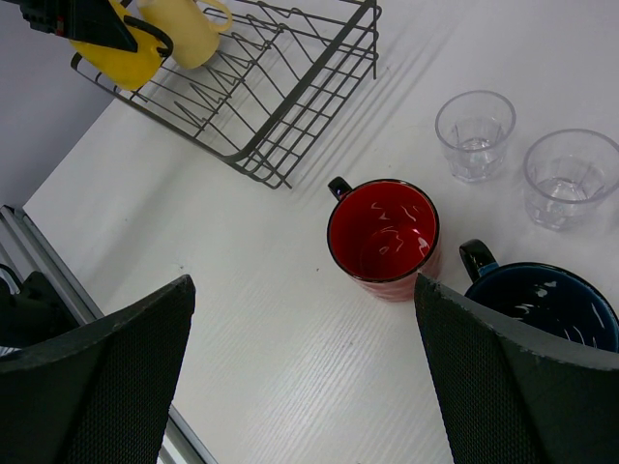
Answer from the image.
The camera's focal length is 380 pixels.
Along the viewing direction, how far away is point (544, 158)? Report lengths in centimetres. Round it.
30 centimetres

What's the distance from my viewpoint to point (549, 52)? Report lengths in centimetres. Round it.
39 centimetres

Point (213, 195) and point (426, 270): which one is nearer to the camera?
point (426, 270)

